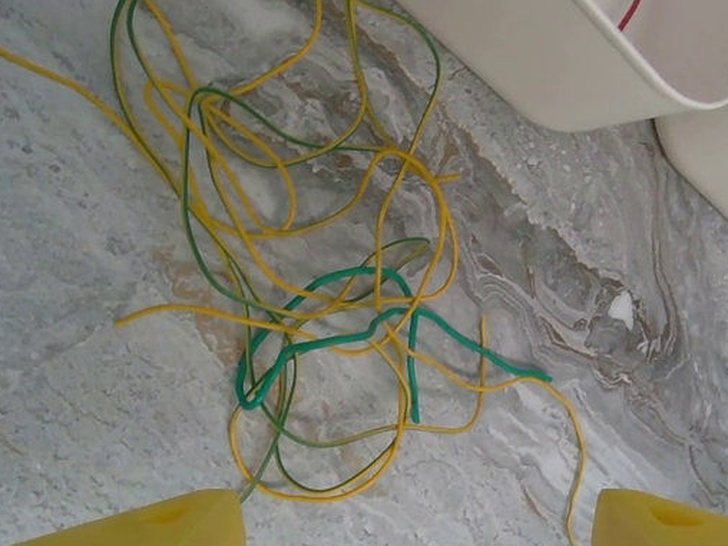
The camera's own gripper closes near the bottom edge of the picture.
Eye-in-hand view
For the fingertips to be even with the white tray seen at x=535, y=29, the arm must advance 14.4 cm.
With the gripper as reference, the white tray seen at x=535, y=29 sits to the right.
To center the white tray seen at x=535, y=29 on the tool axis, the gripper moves 4.0 cm to the right and 7.6 cm up.
